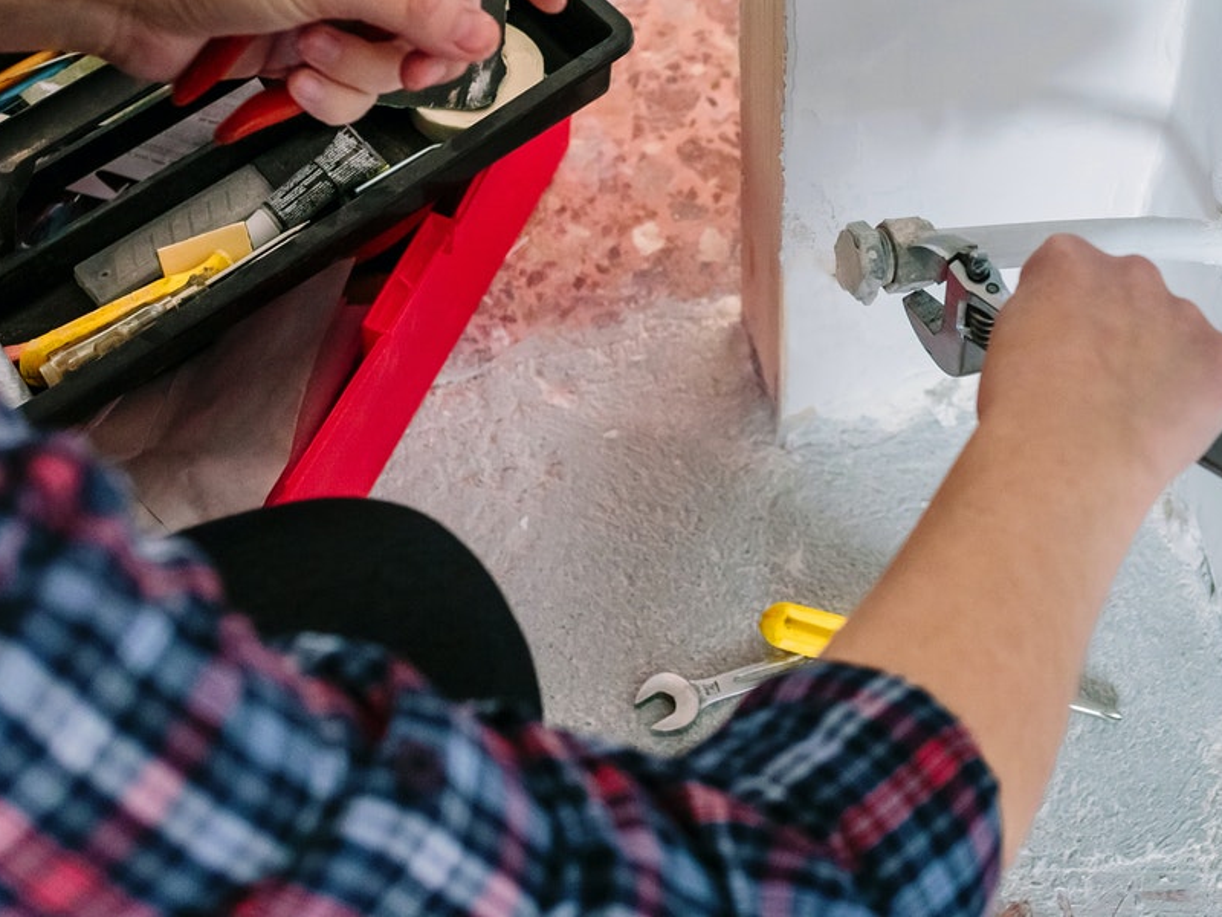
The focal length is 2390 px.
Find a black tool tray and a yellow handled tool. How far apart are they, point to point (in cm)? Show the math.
Black tool tray: at (115, 129), depth ~ 113.0 cm
Yellow handled tool: at (824, 624), depth ~ 137.8 cm
Offset across the image ~ 42.2 cm
Depth offset = 137.8 - 113.0 = 24.8 cm
Straight-line distance = sqrt(offset across the image**2 + depth offset**2) = sqrt(42.2**2 + 24.8**2) = 48.9 cm
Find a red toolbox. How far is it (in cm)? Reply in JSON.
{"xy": [423, 239], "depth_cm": 116.9}
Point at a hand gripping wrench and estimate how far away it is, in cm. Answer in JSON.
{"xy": [973, 318], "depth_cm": 101.3}
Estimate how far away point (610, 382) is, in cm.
150.9
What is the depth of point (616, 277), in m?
1.558
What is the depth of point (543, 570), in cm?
142.3
